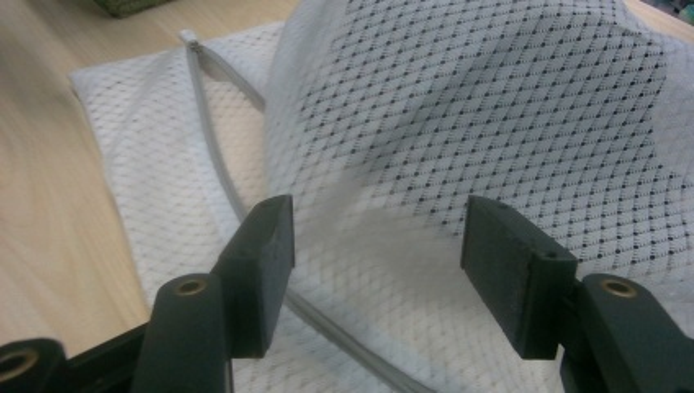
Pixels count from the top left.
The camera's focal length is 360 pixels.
The spot at (473, 180) sits 13.9 centimetres from the camera.
Measured from the camera, the closer of the spot at (688, 277) and the spot at (236, 148) is the spot at (688, 277).
Of the spot at (383, 113) and the spot at (665, 17), the shallower in depth is the spot at (383, 113).
